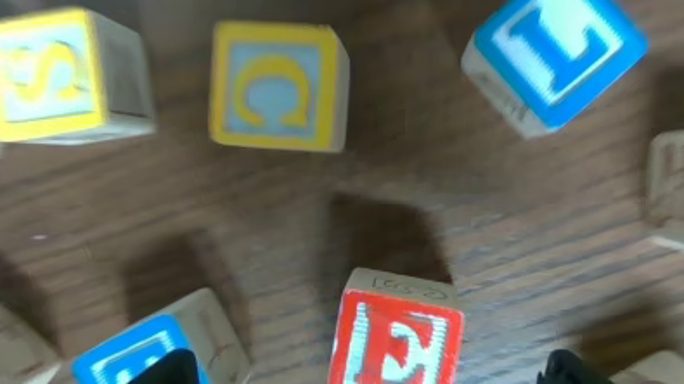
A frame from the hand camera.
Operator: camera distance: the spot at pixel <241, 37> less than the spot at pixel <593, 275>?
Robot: Yes
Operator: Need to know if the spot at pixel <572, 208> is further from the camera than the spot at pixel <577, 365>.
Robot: Yes
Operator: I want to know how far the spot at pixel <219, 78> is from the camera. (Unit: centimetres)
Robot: 13.8cm, roughly.
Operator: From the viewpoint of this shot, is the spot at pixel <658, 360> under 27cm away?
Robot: Yes
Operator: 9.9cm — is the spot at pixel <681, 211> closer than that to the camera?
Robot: No
